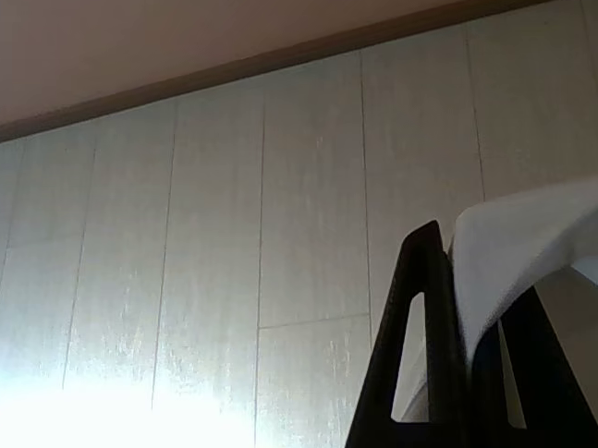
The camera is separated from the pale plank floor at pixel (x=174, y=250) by 46.2 inches.
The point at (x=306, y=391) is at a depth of 36.7 inches.
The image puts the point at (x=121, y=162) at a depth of 52.5 inches.
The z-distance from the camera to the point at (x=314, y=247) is 40.7 inches.
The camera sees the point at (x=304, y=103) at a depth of 46.3 inches.
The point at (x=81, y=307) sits 48.2 inches from the camera.
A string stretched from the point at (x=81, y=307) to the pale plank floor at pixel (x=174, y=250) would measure 8.6 inches.
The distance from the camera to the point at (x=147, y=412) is 41.6 inches.
